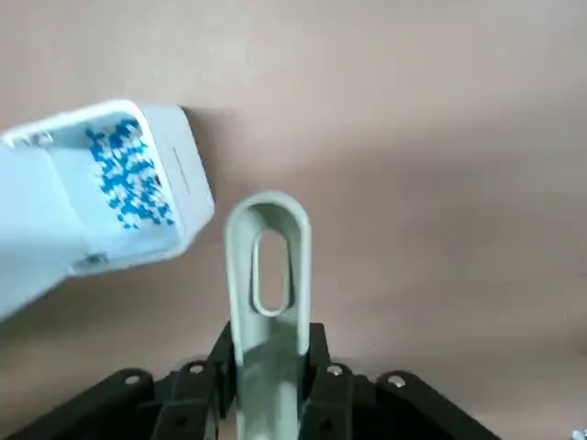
I want to know how far the surface at (x=385, y=38) is from the camera. I need it in m. Roughly is fine. Just the number. 0.38
From this vantage point, how far off is the surface at (x=480, y=256) (m)? Roughly is fine. Just the number. 0.45
From the camera's point of view, which is nearer: the surface at (x=538, y=107) or the surface at (x=509, y=259)? surface at (x=538, y=107)
Estimate the distance that separates the surface at (x=480, y=256) and the surface at (x=562, y=103). I need it in m. Roughly is fine. Just the number. 0.20
Tell me the distance between the camera and the surface at (x=529, y=418). I need it in m. Roughly is fine. Just the number. 0.53
What is the direct line distance between the surface at (x=185, y=107) and the surface at (x=509, y=259) (m)? Roughly is fine. Just the number. 0.44
So how far away from us is the surface at (x=185, y=107) in this picture (m)? Roughly is fine. Just the number. 0.42
